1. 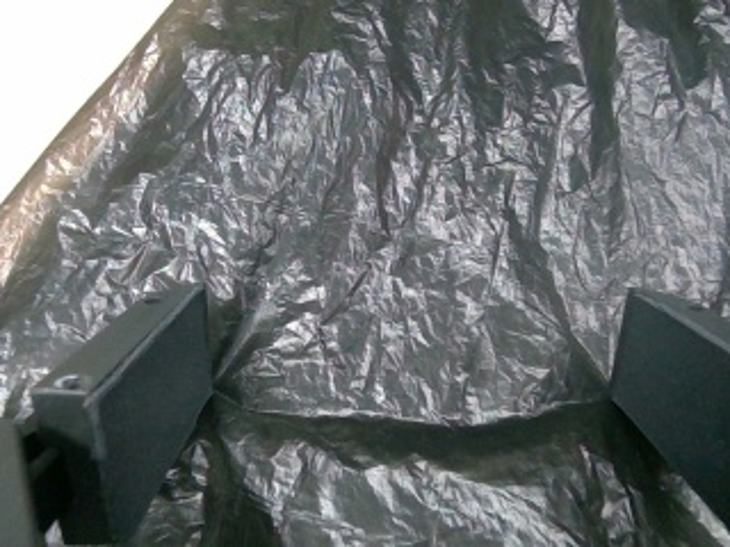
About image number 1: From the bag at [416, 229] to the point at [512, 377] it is 4.1 cm.
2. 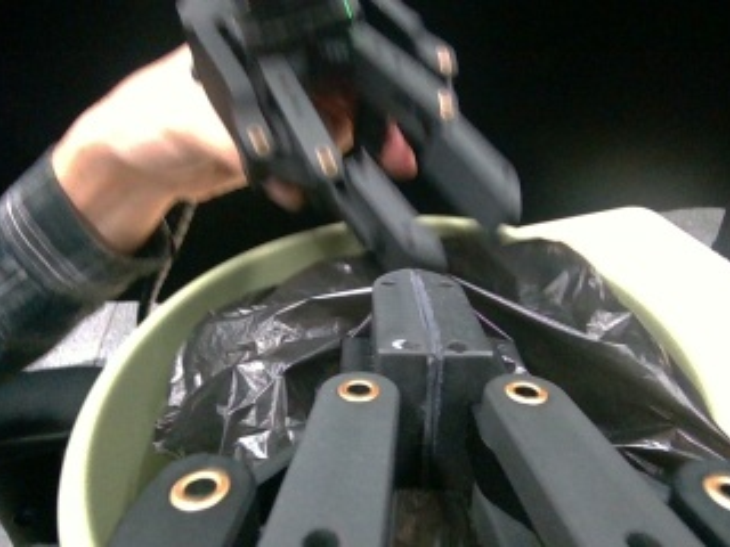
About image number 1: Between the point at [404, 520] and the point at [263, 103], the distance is 11.0 cm.
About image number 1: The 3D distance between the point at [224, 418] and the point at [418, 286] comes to 5.2 cm.
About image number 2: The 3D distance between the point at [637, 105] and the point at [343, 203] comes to 138.0 cm.
